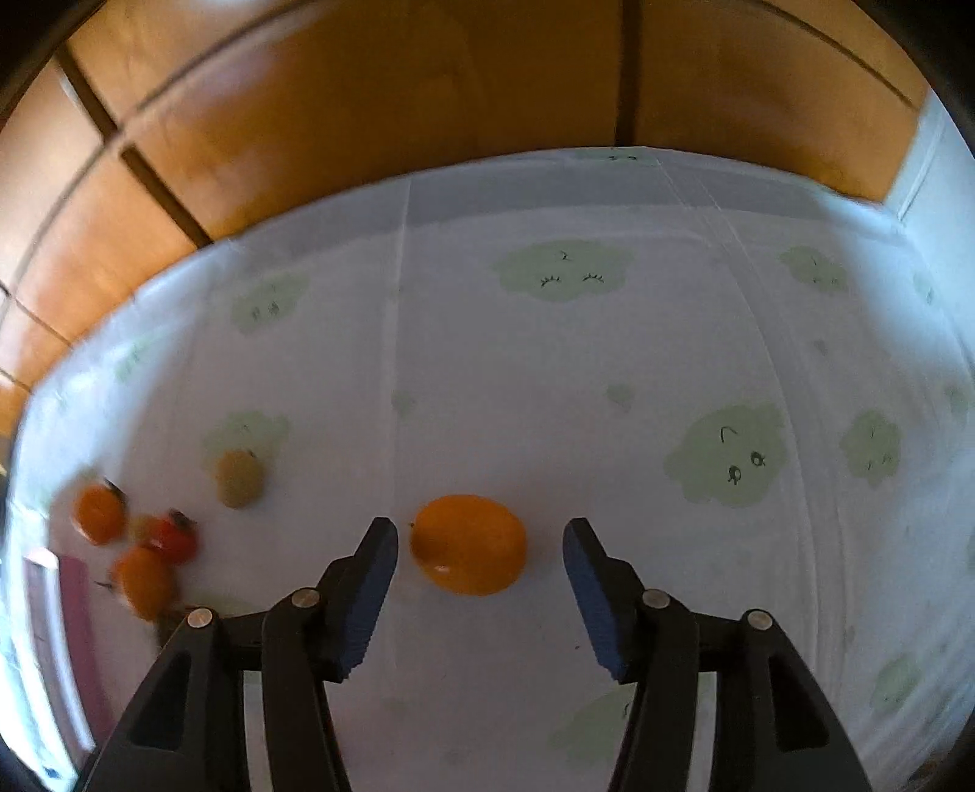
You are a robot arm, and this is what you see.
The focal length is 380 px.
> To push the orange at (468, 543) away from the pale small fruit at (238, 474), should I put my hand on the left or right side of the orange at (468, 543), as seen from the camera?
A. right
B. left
B
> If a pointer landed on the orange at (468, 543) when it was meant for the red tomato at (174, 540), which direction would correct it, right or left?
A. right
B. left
B
